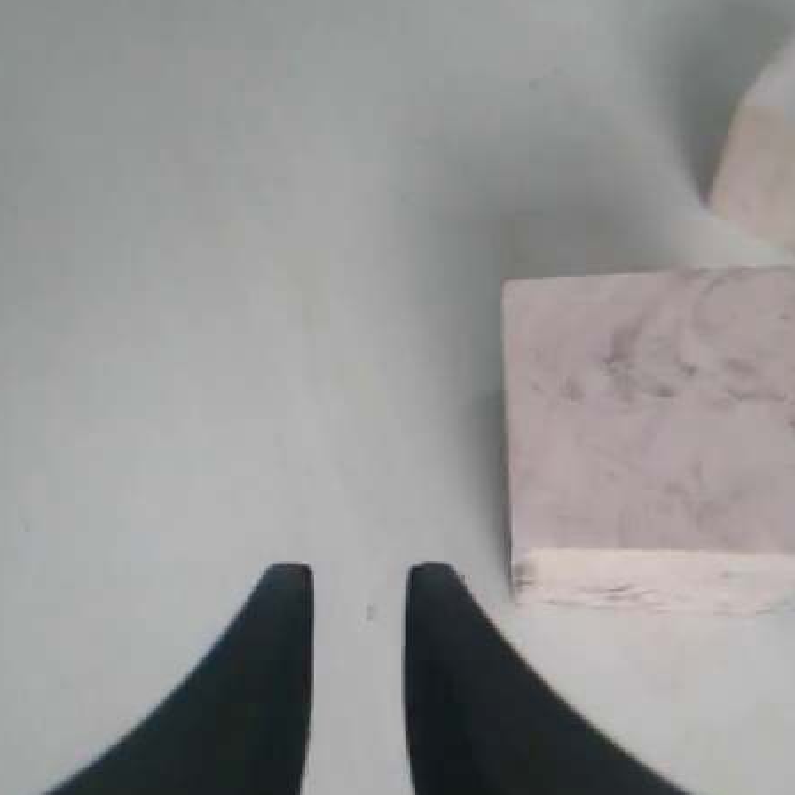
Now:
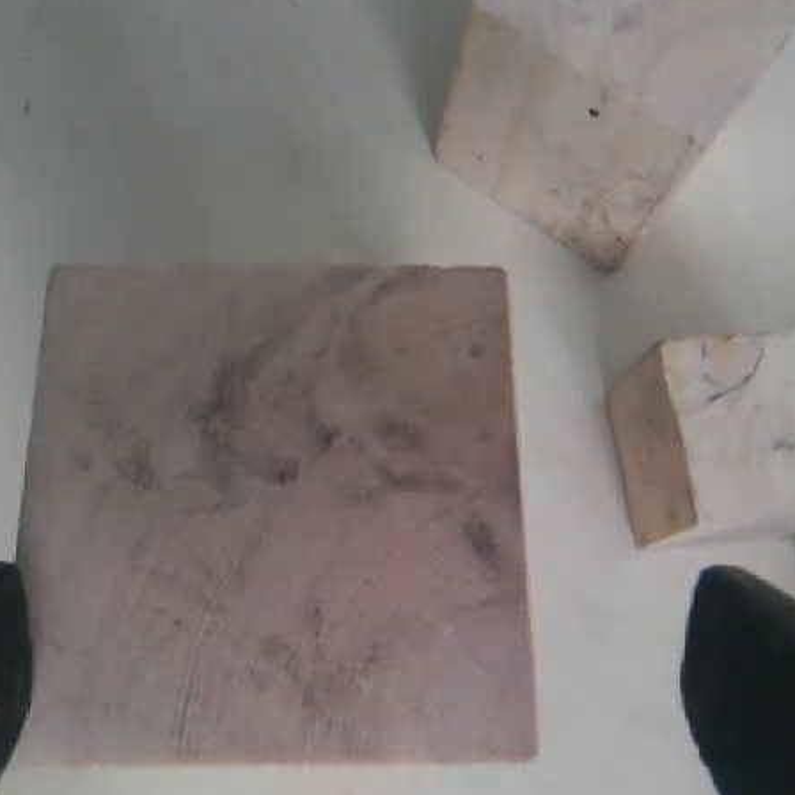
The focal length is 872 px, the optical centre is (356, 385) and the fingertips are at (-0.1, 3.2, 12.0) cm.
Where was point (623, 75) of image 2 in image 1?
out of view
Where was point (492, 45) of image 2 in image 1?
[755, 129]
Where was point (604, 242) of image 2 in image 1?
out of view
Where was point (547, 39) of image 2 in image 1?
out of view
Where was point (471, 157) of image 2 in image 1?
[738, 206]
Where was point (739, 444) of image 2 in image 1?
out of view
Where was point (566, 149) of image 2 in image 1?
out of view
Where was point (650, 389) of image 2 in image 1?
out of view
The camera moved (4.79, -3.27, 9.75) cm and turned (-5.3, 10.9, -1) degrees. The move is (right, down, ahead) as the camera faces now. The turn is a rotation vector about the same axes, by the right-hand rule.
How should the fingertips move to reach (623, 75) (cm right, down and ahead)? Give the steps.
Match in image 1: out of view, so can't triangulate
Depth: about 18.1 cm
Right of the camera = (x - centre x) * depth / focal length = (623 - 356) * 18.1 / 872 = 5.5 cm
Down from the camera = (y - centre y) * depth / focal length = (75 - 385) * 18.1 / 872 = -6.4 cm
From the fingertips = (right, down, depth) - fingertips = (5.5, -6.4, 18.1) - (-0.1, 3.2, 12.0) = (5.6, -9.6, 6.1) cm
Is that point where the fingertips would close? no
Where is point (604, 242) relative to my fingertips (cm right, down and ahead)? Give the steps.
Match in image 1: out of view, so can't triangulate
Depth: about 23.1 cm
Right of the camera = (x - centre x) * depth / focal length = (604 - 356) * 23.1 / 872 = 6.6 cm
Down from the camera = (y - centre y) * depth / focal length = (242 - 385) * 23.1 / 872 = -3.8 cm
From the fingertips = (right, down, depth) - fingertips = (6.6, -3.8, 23.1) - (-0.1, 3.2, 12.0) = (6.7, -7.0, 11.1) cm
Is that point where the fingertips would close? no
